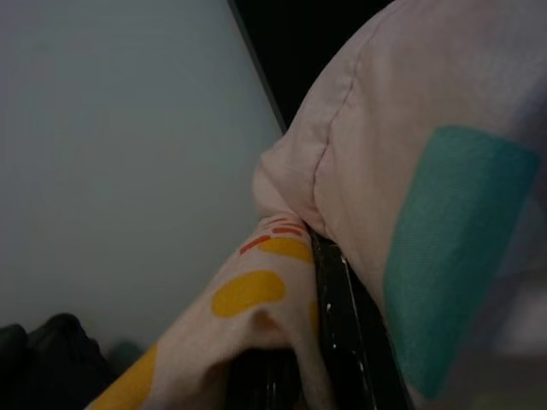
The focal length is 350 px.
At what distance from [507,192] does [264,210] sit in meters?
0.070

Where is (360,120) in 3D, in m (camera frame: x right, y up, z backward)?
(0.018, 0.018, -0.076)

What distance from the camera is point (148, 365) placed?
0.197 feet

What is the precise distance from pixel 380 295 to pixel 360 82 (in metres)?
0.047

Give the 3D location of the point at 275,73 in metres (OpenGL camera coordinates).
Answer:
(-0.001, 0.157, -0.415)

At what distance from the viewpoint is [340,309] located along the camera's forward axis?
66 millimetres

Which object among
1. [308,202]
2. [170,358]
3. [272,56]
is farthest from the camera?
[272,56]

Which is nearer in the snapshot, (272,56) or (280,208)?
(280,208)

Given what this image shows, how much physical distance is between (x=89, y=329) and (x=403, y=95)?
568 mm

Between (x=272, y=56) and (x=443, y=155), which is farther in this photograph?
(x=272, y=56)

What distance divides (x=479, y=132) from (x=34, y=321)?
1.970ft

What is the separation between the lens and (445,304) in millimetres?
64

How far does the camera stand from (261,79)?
426mm

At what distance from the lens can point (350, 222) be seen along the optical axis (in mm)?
74

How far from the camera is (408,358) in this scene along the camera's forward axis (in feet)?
0.209

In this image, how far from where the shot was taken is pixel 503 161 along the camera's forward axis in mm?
62

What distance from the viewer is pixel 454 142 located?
0.065 metres

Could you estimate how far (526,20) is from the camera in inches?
2.45

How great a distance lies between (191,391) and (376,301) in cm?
3.7

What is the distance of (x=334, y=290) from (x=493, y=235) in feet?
0.102

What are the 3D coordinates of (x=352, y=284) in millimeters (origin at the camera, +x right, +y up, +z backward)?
(15, -16, -71)

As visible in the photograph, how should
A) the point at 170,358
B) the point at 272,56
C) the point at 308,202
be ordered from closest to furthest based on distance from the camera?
the point at 170,358 → the point at 308,202 → the point at 272,56

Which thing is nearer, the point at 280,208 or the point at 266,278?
the point at 266,278
